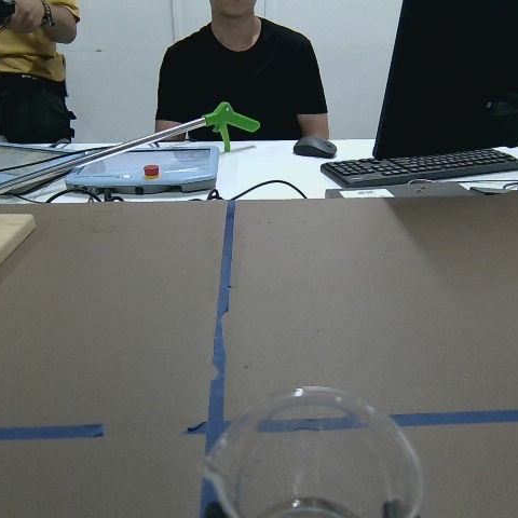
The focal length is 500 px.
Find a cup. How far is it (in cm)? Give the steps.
Position in the image: (312, 452)
Edge pixels: (210, 452), (413, 452)
Apparent size = 413 - 210 = 203 px
Actual size ≈ 12.2 cm
Distance from the camera = focal length · actual size / apparent size = 500 · 12.2 / 203 = 30.0 cm
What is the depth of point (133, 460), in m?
0.302
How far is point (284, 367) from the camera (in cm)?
37.7
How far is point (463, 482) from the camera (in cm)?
28.8
